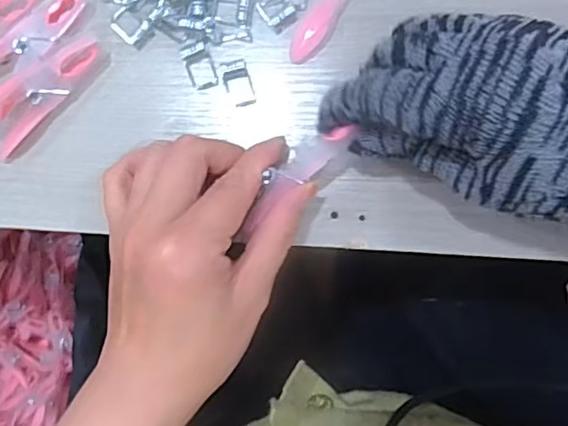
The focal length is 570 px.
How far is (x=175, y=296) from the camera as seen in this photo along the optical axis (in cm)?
23.0

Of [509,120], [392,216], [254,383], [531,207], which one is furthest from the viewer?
[254,383]

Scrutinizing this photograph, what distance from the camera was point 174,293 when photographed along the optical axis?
0.753ft

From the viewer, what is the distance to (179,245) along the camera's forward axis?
0.225 m

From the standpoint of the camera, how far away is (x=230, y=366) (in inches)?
10.38

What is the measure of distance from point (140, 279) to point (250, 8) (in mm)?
149

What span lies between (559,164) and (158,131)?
0.605ft

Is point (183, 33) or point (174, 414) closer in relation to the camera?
point (174, 414)

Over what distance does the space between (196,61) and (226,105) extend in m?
0.028

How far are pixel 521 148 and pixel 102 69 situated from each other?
8.06 inches

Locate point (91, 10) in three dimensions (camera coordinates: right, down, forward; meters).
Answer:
(-0.103, -0.108, 0.295)

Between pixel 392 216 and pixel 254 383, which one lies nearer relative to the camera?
pixel 392 216

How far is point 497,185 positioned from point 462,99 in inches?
1.54

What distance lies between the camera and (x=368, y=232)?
28.7 cm

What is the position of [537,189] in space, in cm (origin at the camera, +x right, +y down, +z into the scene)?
(9.4, -0.9, 22.6)

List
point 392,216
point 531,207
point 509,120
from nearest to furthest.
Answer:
point 509,120 < point 531,207 < point 392,216

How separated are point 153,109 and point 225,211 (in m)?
0.091

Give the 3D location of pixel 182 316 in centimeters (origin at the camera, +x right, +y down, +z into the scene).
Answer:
(-4.1, 4.2, 23.1)

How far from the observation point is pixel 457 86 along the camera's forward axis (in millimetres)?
216

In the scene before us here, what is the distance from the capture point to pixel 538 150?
0.707 feet

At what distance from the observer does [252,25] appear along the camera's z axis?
0.292 m

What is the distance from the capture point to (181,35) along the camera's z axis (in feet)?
0.961

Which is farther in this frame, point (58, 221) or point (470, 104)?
point (58, 221)
